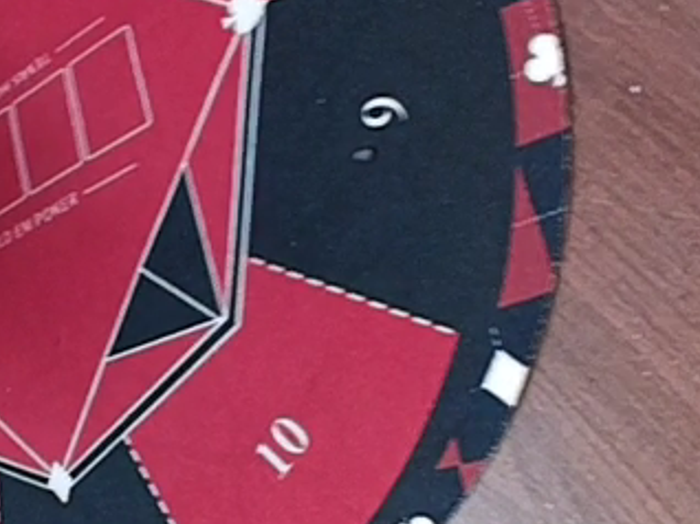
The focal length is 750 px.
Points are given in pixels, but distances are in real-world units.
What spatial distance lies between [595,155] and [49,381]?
8.96 inches

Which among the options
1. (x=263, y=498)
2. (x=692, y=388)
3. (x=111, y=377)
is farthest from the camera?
(x=111, y=377)

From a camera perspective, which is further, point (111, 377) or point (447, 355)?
point (111, 377)

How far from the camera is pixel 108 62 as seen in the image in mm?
283

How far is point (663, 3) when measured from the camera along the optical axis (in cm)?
20.0

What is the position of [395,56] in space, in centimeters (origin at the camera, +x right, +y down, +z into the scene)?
(1.5, -6.5, 23.3)

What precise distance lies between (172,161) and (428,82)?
10.0 centimetres

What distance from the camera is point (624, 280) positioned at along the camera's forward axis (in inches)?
8.03

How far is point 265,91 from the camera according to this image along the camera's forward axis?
9.93 inches

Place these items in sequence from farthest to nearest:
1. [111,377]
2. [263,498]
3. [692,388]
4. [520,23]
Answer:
1. [111,377]
2. [263,498]
3. [520,23]
4. [692,388]

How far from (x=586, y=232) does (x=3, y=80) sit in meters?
0.259

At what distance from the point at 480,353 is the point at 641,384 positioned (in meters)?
0.048

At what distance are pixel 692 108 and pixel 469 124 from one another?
0.219ft

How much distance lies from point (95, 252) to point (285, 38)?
112mm

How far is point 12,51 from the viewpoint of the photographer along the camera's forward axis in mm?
310

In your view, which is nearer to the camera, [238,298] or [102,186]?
[238,298]

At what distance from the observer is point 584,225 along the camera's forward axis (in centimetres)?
21.0

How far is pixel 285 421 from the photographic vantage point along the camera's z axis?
24.4cm

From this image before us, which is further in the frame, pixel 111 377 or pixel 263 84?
pixel 111 377

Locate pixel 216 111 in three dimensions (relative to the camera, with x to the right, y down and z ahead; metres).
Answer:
(-0.047, -0.054, 0.260)

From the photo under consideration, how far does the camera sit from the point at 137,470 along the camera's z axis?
0.270 meters

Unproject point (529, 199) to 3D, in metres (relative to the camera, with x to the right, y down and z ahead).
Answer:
(0.052, -0.018, 0.214)

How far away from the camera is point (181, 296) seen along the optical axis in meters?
0.264
